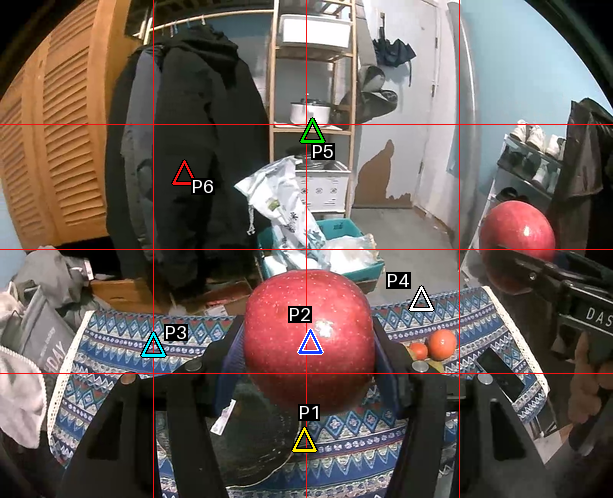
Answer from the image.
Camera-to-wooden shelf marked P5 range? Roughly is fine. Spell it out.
Seventy-one centimetres.

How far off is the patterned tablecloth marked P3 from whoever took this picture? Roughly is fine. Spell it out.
Forty centimetres.

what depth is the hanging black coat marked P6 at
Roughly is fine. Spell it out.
Forty-eight centimetres.

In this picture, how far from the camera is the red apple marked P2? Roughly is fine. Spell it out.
Eight centimetres.

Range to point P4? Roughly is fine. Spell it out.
Fifty-three centimetres.

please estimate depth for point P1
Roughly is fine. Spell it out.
Twenty-eight centimetres.

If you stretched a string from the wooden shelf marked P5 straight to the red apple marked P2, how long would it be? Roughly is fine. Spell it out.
Seventy-eight centimetres.

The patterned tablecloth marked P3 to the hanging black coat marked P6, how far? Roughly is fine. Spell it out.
Forty centimetres.

